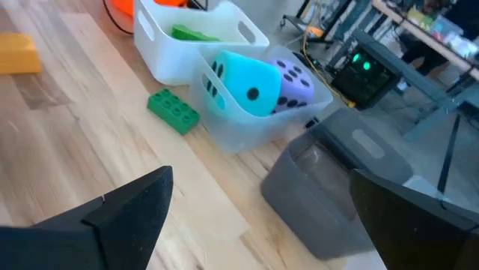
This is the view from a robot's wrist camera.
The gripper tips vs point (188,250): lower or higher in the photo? higher
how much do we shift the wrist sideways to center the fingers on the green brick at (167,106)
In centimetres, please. 10.3 left
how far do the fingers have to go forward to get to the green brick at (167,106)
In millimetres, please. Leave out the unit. 207
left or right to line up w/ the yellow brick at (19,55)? left
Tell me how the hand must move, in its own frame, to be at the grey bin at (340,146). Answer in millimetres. 157 right, then 105 down, then 280 forward
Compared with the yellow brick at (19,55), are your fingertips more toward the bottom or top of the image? bottom
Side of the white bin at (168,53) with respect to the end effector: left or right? left
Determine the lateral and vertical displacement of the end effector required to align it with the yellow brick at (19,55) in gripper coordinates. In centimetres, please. 24.9 left, then 4.5 up
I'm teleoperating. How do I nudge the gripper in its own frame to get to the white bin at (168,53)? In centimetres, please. 10.5 left, then 4.4 up, then 24.2 forward
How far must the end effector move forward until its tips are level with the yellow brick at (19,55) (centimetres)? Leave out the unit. 17.9
